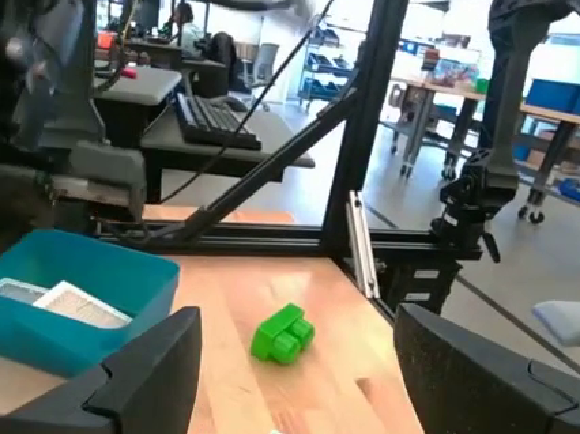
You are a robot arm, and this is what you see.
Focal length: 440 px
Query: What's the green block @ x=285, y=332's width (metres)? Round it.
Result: 0.04 metres
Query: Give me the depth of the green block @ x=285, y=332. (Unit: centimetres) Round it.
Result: 42 centimetres
